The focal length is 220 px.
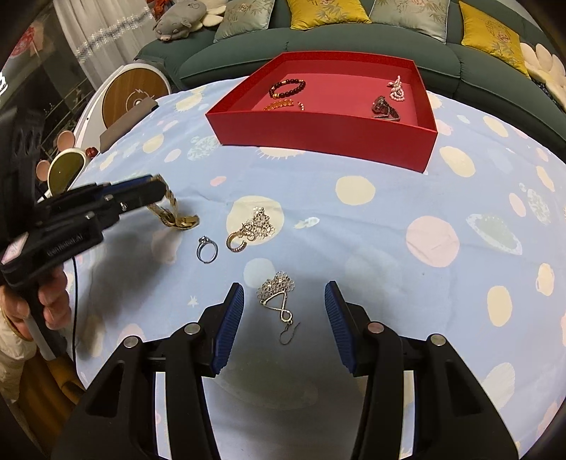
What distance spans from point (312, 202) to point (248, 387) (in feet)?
0.50

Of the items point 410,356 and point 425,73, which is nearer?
point 410,356

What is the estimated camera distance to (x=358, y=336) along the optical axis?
0.243 feet

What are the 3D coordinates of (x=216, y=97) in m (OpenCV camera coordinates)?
(-0.133, -0.262, 0.361)

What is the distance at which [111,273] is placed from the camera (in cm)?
19.4

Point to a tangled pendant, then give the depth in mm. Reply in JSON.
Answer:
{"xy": [253, 228], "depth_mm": 182}

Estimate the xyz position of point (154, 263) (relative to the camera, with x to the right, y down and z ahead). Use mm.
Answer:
(-127, 33, 186)

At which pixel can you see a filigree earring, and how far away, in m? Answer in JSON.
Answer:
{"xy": [278, 295], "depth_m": 0.148}

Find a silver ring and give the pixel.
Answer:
[206,249]

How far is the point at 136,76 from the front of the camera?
29.71 inches

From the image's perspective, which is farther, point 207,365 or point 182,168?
point 182,168

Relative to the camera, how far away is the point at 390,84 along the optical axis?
263 millimetres

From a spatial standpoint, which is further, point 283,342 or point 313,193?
point 313,193

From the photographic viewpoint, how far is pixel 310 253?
0.16 metres

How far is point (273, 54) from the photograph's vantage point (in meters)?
0.71

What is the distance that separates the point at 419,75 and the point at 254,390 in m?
0.38

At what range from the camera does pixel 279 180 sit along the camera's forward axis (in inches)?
7.99

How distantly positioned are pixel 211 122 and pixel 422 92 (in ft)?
0.84

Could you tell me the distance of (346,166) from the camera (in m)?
0.20

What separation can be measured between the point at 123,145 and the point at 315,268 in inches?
20.09
